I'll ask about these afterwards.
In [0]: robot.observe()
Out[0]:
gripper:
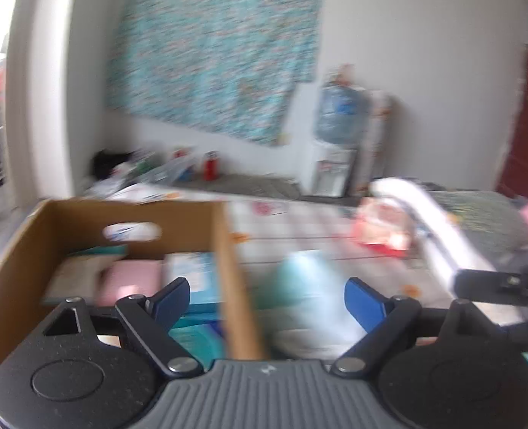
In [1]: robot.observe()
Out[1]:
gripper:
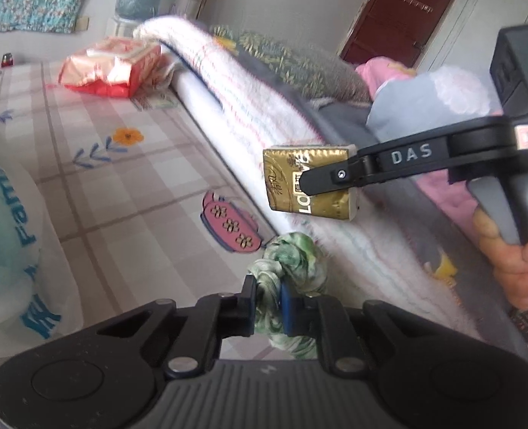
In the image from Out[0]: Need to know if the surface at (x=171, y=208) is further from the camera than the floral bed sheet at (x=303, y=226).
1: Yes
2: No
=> 2: No
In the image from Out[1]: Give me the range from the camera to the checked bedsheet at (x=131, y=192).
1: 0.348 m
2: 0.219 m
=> 2: 0.219 m
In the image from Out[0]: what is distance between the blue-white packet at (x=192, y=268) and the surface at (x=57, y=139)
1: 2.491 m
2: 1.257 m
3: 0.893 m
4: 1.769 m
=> 2: 1.257 m
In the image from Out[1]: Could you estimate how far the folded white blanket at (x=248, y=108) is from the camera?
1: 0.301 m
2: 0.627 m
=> 1: 0.301 m
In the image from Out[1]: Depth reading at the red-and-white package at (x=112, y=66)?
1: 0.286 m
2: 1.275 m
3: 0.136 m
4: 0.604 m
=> 1: 0.286 m
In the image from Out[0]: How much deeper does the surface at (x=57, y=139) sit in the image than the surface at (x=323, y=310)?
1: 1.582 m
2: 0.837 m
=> 2: 0.837 m
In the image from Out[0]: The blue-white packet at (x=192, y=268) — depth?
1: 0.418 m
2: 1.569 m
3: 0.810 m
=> 1: 0.418 m
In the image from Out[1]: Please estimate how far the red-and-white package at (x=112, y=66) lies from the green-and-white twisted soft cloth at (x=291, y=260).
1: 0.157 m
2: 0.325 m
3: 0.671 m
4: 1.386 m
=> 2: 0.325 m
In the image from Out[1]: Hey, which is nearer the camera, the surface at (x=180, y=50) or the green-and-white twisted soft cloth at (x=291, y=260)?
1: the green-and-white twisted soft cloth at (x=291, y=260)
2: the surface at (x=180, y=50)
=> 1: the green-and-white twisted soft cloth at (x=291, y=260)
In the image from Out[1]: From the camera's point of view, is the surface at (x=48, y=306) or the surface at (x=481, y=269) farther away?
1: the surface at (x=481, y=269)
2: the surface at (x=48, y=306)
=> 1: the surface at (x=481, y=269)
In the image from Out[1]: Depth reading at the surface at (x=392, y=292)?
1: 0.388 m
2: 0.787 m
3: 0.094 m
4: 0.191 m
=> 4: 0.191 m
